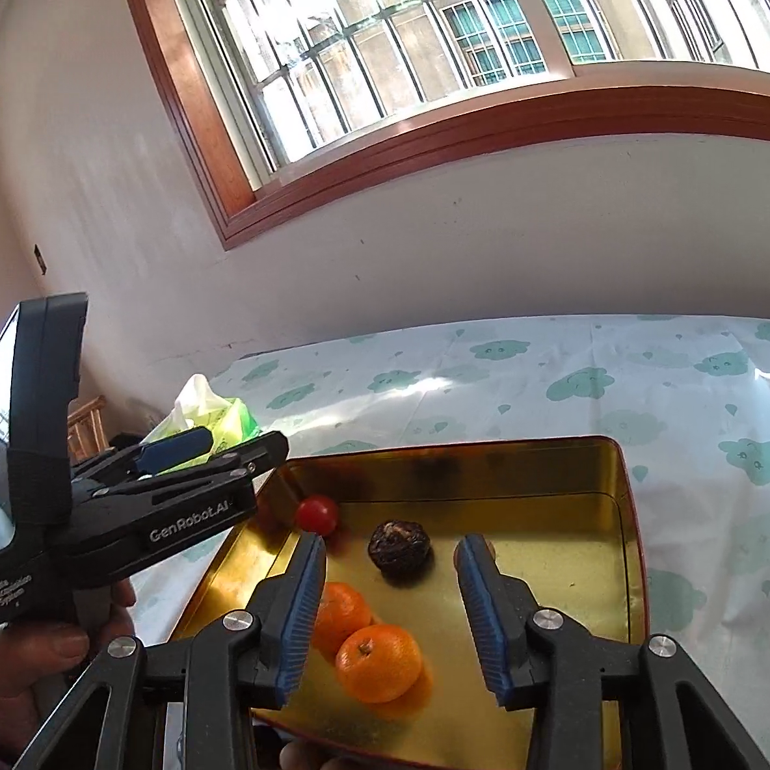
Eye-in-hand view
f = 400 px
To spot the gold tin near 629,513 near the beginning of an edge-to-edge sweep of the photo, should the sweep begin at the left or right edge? Right.
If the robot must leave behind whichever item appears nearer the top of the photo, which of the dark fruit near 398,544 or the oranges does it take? The oranges.
